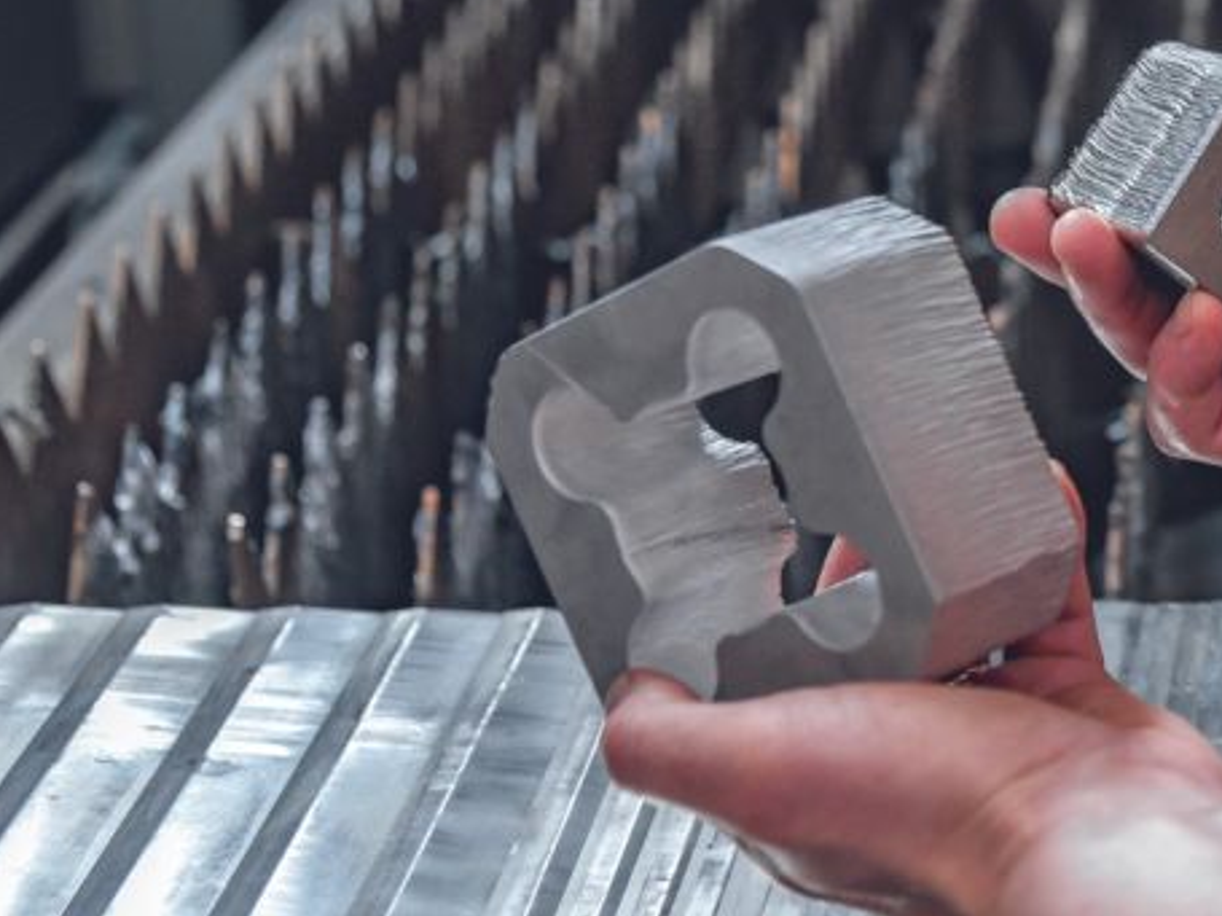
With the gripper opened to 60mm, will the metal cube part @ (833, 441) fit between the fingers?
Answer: no
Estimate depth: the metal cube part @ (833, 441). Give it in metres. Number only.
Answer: 0.922
